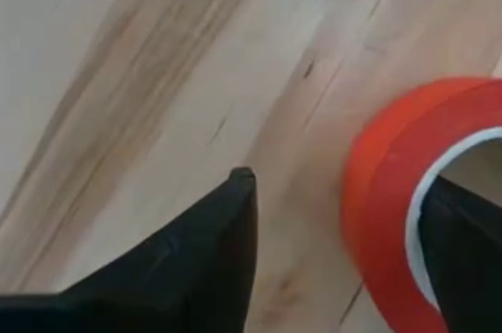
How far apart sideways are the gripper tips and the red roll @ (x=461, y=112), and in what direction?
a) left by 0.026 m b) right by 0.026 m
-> b
